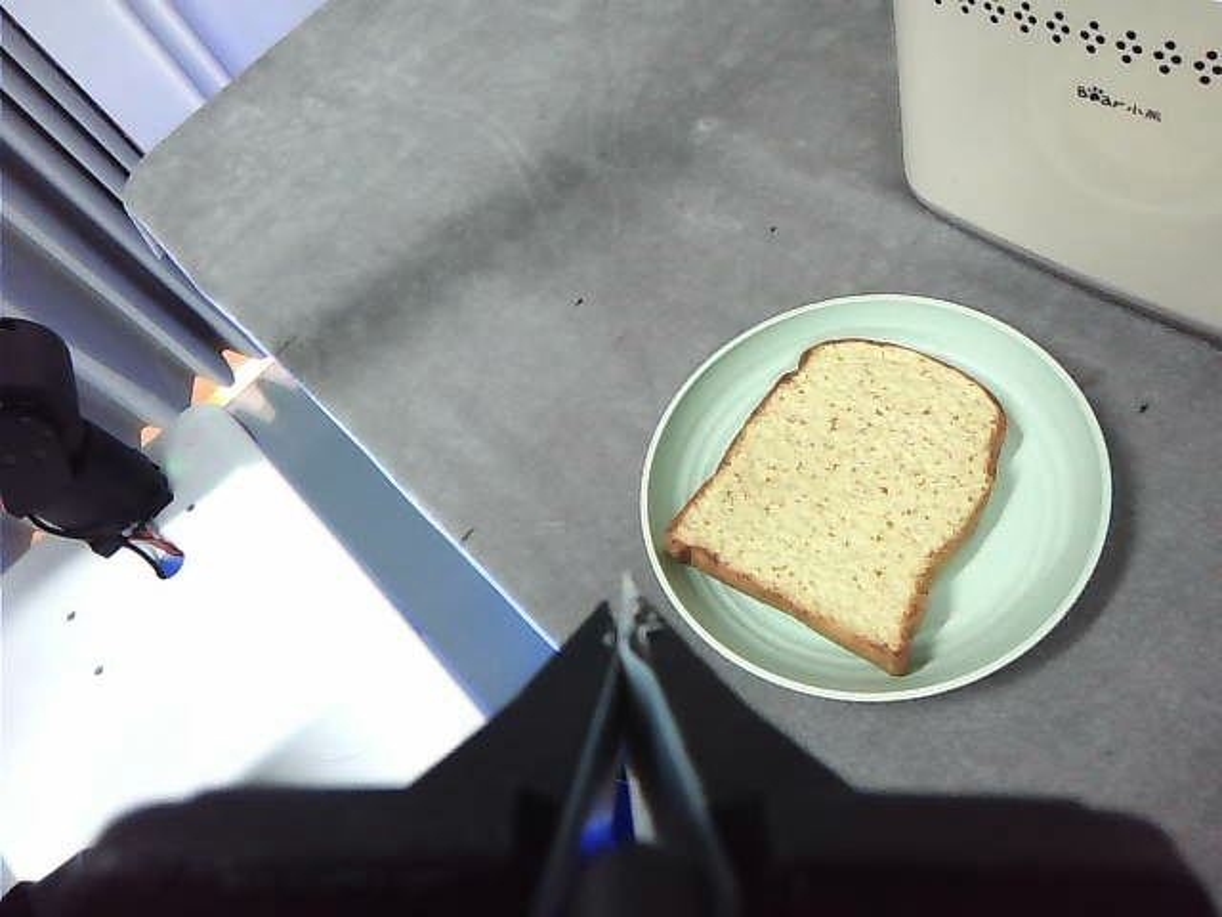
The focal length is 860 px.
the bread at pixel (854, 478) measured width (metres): 0.11
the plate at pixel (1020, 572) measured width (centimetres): 20
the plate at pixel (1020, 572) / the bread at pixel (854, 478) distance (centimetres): 8
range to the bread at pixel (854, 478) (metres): 0.38
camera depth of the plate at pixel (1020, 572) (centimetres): 36
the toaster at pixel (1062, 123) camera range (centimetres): 34
